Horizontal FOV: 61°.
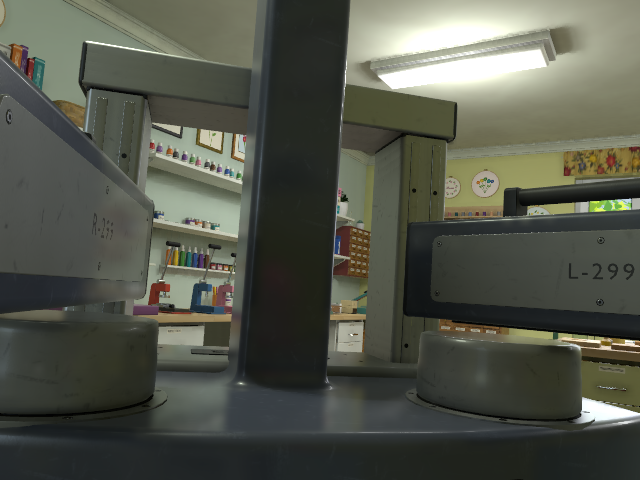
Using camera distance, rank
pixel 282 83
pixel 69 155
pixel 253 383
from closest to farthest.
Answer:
pixel 69 155 → pixel 253 383 → pixel 282 83

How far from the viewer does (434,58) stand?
3.048 metres

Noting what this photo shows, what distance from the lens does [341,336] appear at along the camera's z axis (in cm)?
389.8

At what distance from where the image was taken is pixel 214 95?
582 millimetres

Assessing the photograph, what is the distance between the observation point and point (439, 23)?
274.9cm

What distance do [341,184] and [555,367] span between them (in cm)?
468.4

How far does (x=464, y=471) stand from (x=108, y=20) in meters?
3.035

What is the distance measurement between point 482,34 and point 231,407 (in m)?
2.882

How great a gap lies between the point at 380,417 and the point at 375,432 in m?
0.043

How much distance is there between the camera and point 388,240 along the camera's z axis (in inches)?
25.74

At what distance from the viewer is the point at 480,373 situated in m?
0.398

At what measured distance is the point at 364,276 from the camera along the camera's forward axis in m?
5.106

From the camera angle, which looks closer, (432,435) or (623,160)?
(432,435)

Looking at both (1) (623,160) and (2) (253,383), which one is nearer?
(2) (253,383)

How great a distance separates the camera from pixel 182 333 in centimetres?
254.6

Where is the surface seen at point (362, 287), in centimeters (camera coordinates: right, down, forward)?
(42.2, 47.2, 535.8)

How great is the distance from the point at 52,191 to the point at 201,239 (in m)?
3.294

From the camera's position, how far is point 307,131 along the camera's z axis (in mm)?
488

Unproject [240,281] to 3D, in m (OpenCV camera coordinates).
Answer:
(-0.074, 0.039, 0.501)

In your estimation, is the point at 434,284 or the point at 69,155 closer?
the point at 69,155

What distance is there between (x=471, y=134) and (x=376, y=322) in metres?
4.148

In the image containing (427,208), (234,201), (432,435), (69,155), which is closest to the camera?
(69,155)

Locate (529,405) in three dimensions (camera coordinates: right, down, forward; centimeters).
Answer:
(15.1, 11.9, 38.8)
